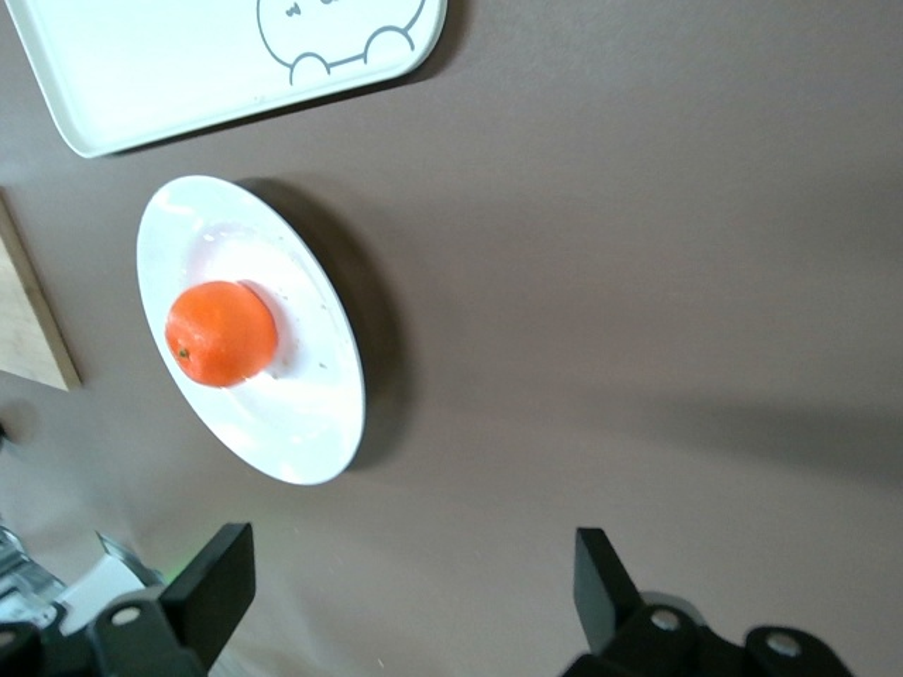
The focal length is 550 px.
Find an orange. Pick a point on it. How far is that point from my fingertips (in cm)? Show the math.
Where the fingertips would meet: at (419, 539), depth ≈ 16.4 cm
Orange: at (220, 327), depth ≈ 33.9 cm
Ahead = object depth - fingertip depth = 33.9 - 16.4 = 17.5 cm
Right of the fingertips ≈ -13.5 cm
Down from the fingertips ≈ -6.8 cm
Distance = √(ahead² + right² + down²) = √(17.5² + (-13.5)² + (-6.8)²) = 23.1 cm
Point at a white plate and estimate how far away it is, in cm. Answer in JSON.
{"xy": [292, 419], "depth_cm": 39.7}
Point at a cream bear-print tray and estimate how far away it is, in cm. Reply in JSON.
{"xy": [133, 74], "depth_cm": 36.6}
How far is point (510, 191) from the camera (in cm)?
25.0
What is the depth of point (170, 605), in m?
0.11
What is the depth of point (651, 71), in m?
0.20
